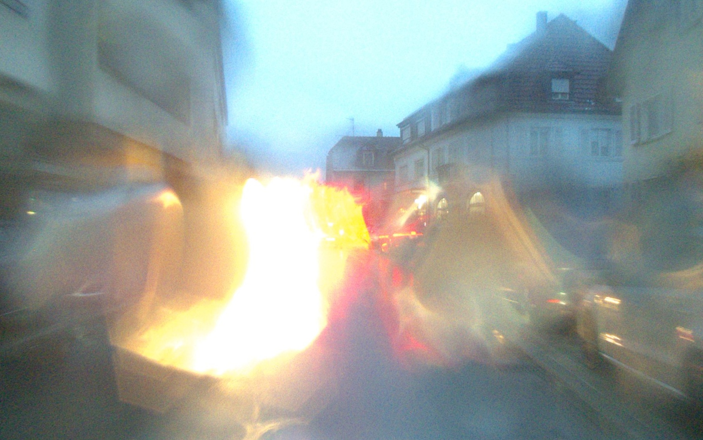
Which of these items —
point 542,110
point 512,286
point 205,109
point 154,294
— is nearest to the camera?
point 512,286

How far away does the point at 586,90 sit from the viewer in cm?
3857

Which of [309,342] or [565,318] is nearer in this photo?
[309,342]

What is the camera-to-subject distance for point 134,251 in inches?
532

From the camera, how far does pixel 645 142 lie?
21.7m

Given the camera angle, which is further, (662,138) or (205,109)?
(205,109)

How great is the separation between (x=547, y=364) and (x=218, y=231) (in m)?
58.4

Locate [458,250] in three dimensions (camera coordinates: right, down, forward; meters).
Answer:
(3.17, 0.86, 19.79)

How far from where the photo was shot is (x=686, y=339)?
4.75 meters

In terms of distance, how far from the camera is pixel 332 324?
9.77m

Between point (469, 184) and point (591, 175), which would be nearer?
point (591, 175)

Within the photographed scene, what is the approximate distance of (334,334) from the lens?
914 centimetres

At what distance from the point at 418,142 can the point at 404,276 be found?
875 inches

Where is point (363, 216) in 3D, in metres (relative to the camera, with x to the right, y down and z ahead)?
(1.19, -0.31, 67.76)

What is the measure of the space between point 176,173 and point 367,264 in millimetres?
16355

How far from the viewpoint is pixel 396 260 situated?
2886cm

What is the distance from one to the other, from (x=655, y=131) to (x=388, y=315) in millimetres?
15182

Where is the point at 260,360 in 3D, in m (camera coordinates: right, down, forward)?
(-1.02, 1.50, 7.57)

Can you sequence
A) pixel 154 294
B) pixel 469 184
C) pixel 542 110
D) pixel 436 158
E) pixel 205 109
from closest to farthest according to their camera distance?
pixel 154 294 < pixel 205 109 < pixel 542 110 < pixel 469 184 < pixel 436 158

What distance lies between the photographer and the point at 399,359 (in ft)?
24.7

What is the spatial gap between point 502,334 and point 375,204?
200 ft

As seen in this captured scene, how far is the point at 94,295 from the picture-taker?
1200cm

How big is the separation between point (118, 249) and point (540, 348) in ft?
27.8
